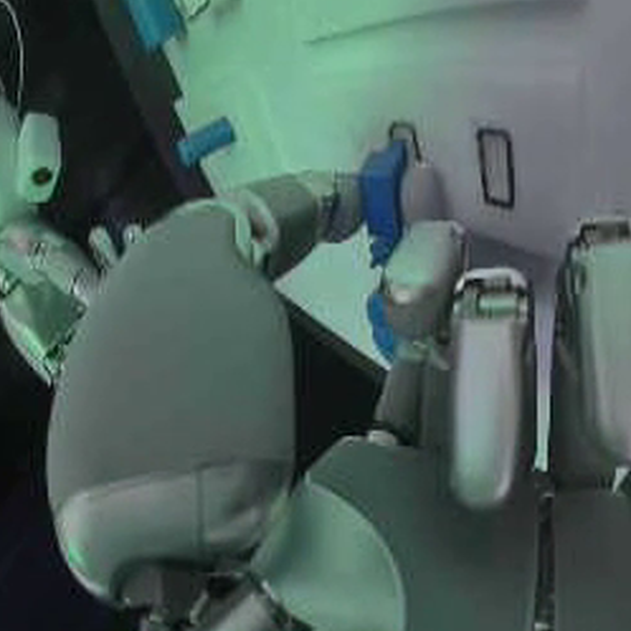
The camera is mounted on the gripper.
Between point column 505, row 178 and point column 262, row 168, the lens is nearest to point column 505, row 178.
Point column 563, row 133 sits 0.075 m from the camera.
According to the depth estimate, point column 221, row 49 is 0.188 m from the camera.
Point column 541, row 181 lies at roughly 0.089 m from the camera.
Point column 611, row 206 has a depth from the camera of 0.076 m.
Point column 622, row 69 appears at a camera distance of 0.055 m.
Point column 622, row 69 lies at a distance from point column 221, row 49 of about 0.211 m.
